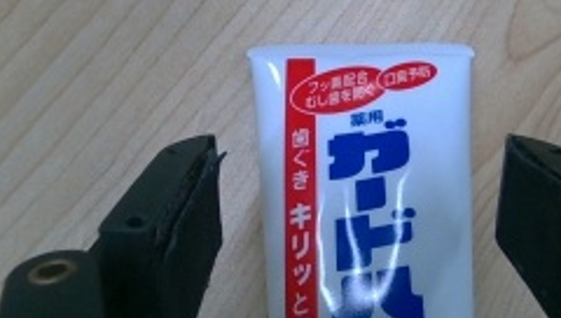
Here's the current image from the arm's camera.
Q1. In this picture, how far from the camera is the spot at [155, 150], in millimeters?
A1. About 146 mm.

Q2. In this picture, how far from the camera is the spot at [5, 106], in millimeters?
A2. About 152 mm.

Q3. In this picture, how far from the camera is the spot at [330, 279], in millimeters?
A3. About 111 mm.

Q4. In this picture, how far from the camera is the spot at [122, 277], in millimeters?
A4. About 70 mm.

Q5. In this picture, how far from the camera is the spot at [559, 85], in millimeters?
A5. About 139 mm.

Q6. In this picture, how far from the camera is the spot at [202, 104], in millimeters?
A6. About 147 mm.

